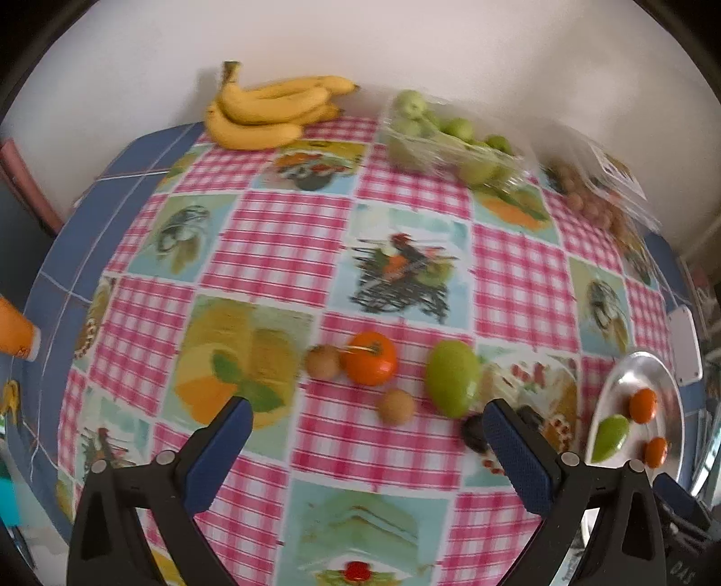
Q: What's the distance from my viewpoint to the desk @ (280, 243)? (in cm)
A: 24.0
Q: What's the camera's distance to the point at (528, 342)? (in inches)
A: 8.4
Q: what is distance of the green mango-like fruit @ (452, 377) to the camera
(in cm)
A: 16.9
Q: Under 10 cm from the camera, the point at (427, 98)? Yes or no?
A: no
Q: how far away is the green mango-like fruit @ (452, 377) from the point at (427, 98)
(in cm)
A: 33.8
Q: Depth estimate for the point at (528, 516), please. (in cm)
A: 15.3
